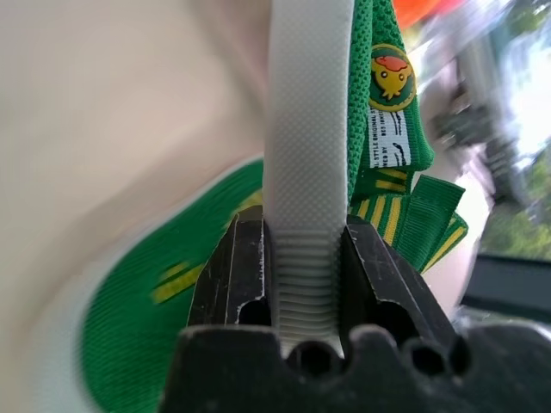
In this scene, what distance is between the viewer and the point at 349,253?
74 millimetres

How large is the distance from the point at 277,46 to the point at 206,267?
0.055 meters

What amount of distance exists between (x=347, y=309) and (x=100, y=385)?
0.097 metres

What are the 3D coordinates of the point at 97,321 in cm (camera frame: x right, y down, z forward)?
(-6.2, 4.1, 12.1)

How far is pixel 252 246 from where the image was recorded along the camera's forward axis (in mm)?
72

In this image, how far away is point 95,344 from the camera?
4.69 inches

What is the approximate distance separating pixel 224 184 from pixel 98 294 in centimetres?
7.0

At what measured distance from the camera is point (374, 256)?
7.1cm

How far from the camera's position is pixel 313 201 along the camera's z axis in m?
0.079

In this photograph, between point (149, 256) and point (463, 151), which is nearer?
point (149, 256)

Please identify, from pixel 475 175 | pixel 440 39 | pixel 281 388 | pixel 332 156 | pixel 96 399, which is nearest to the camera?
pixel 281 388

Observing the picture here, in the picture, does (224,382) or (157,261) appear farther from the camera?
(157,261)

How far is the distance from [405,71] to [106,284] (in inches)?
5.34

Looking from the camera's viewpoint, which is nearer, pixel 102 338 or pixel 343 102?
pixel 343 102

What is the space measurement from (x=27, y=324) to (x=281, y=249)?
0.093 meters

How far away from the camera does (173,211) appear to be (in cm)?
14.7

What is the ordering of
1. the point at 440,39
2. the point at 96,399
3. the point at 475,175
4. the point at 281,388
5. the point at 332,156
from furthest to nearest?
1. the point at 475,175
2. the point at 440,39
3. the point at 96,399
4. the point at 332,156
5. the point at 281,388

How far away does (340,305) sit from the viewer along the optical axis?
8.0cm

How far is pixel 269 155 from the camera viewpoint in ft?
0.265

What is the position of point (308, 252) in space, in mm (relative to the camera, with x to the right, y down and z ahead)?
(9, 11, 79)

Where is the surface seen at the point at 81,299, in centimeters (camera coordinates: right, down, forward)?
(-6.7, 3.3, 11.9)

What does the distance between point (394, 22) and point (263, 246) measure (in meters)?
0.102

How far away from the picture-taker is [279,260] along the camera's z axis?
0.079m
